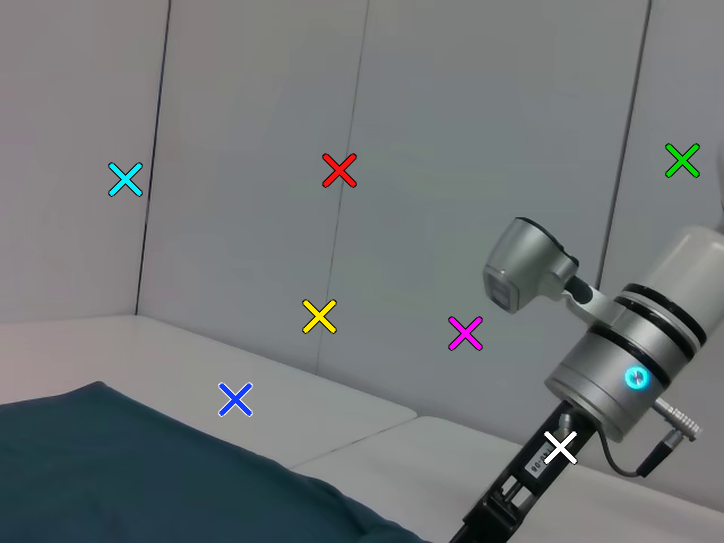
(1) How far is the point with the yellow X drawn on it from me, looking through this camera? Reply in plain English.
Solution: Relative to the camera, the point with the yellow X drawn on it sits at a depth of 100.2 cm.
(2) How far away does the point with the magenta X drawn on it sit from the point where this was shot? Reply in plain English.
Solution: The camera depth at the point with the magenta X drawn on it is 89.3 cm.
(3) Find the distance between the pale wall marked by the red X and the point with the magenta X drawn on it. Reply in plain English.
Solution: The straight-line distance between the pale wall marked by the red X and the point with the magenta X drawn on it is 29.3 cm.
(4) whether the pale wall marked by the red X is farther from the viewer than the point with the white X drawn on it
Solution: yes
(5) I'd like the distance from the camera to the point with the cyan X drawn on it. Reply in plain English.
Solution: The point with the cyan X drawn on it lies at roughly 110.6 cm from the camera.
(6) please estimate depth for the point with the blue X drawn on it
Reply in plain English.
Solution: The point with the blue X drawn on it appears at a camera distance of 83.2 cm.
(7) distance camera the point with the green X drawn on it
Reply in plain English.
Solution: Along the camera's viewing axis, the point with the green X drawn on it is 76.4 cm out.
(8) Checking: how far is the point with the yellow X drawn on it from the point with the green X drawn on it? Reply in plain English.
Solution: The point with the yellow X drawn on it and the point with the green X drawn on it are 51.0 cm apart.
